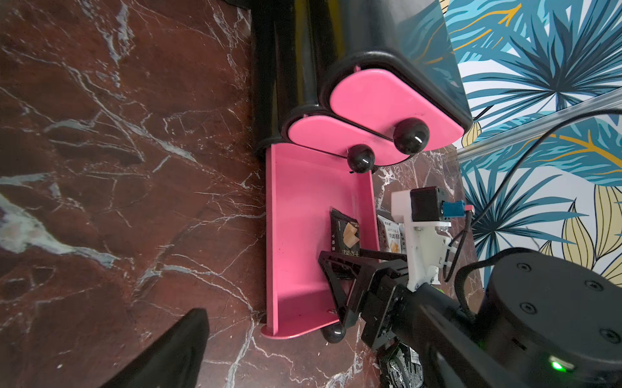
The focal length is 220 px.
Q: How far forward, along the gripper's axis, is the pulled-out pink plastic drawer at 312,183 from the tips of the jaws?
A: Roughly 8 in ahead of the tips.
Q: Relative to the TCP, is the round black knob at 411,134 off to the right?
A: Yes
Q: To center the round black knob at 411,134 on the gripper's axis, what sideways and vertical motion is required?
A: Move the gripper 4 in to the right and 2 in up.
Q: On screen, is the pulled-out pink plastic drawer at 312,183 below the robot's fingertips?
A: No.
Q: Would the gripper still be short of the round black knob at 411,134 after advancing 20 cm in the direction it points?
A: No
